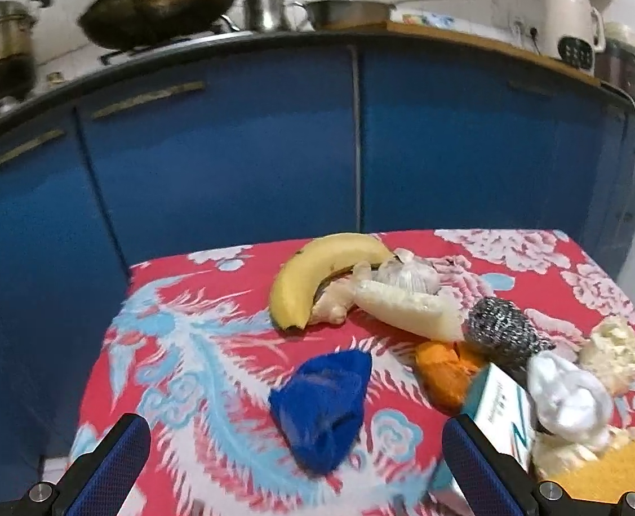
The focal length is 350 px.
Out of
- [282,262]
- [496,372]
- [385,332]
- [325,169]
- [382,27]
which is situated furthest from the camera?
[325,169]

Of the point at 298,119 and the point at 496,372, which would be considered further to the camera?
the point at 298,119

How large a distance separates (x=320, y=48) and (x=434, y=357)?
0.41m

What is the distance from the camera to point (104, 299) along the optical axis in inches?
18.74

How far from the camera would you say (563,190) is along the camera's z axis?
672mm

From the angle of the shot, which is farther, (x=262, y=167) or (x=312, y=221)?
(x=312, y=221)

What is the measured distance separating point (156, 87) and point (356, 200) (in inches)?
13.37

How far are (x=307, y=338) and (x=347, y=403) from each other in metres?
0.10

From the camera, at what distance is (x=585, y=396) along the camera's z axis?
130 mm

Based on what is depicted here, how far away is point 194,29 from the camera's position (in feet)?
1.72

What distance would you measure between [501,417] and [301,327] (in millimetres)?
155

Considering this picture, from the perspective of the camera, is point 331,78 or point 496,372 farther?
point 331,78

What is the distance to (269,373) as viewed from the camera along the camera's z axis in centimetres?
23.6

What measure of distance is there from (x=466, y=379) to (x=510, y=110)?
556 millimetres

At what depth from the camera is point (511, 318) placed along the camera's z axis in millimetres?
202

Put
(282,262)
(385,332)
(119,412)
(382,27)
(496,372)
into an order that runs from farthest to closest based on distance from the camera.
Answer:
1. (382,27)
2. (282,262)
3. (385,332)
4. (119,412)
5. (496,372)

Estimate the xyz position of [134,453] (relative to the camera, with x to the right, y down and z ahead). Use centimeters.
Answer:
(-5.6, 5.8, 8.3)

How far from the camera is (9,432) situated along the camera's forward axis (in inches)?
20.29

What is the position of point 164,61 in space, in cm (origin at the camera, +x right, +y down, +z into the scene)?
(-18.0, -25.2, 35.2)

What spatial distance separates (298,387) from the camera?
0.622ft

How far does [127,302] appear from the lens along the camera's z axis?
0.33m

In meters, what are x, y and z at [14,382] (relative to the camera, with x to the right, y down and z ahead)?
(-0.616, 0.221, 0.472)

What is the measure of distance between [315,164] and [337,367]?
0.35 m
